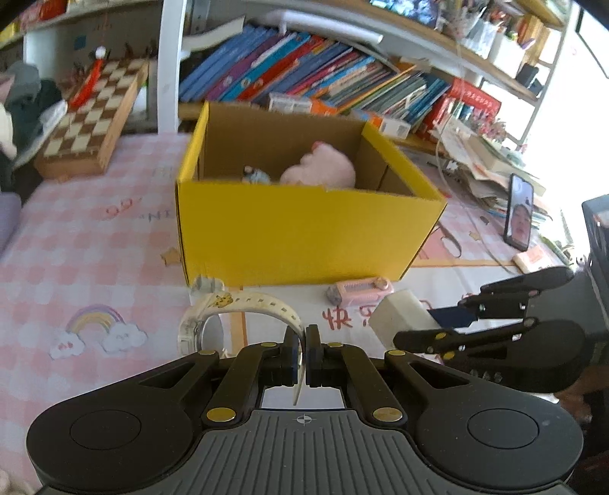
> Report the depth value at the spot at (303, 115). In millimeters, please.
353 mm
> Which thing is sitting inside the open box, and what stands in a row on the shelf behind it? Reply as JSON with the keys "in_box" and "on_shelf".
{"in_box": "a pink plush toy", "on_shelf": "books"}
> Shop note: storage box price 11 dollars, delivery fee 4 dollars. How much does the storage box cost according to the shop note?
The storage box costs 11 dollars.
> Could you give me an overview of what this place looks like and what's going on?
A cluttered desk with a pink checked cover holds an open yellow box, with a shelf full of books behind it. A black gripper in the foreground is holding a pale, curved band-like object, and a second black gripper on the right is holding a white block-like item.
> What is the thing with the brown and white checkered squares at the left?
It is a chessboard case.
